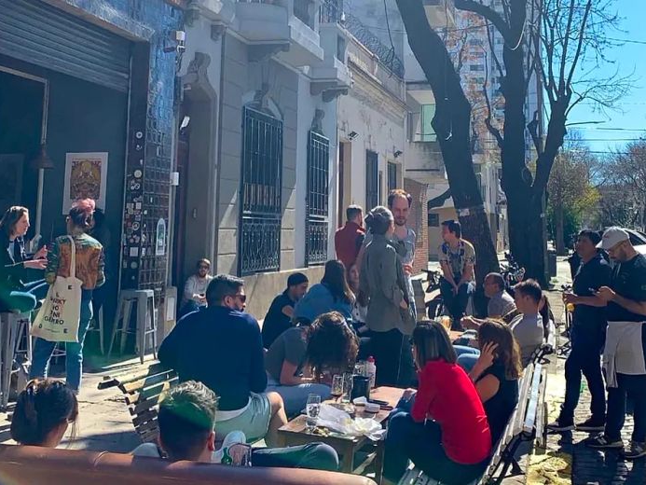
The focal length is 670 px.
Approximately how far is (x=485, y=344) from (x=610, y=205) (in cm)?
4748

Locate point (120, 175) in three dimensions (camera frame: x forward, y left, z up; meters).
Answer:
(8.33, 2.50, 0.83)

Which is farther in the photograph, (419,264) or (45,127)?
(419,264)

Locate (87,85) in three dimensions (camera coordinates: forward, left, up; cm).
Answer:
(864, 303, 202)

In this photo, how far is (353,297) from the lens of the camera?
634 cm

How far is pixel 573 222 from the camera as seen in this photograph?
4905 centimetres

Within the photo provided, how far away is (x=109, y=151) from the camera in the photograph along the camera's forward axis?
840 cm

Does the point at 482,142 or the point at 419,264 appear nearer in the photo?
the point at 419,264

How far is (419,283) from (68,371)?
14.3ft

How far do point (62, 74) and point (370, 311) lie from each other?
532cm

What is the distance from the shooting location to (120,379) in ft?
13.9

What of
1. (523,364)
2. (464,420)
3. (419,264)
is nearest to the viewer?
(464,420)

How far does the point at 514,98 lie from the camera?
41.2ft

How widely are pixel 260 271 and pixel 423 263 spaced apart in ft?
43.3

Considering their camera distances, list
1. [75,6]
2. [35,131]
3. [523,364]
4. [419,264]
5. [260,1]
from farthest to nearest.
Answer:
1. [419,264]
2. [260,1]
3. [35,131]
4. [75,6]
5. [523,364]

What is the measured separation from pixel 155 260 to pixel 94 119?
1.93 metres

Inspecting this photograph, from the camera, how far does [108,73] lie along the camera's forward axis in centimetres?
813

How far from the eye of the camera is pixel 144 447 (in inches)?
104

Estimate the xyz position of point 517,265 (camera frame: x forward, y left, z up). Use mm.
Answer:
(14271, -4134, -485)

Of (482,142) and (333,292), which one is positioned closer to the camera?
(333,292)

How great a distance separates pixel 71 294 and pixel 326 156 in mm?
9824

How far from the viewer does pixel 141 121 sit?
8.31 meters

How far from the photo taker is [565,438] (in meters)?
5.87
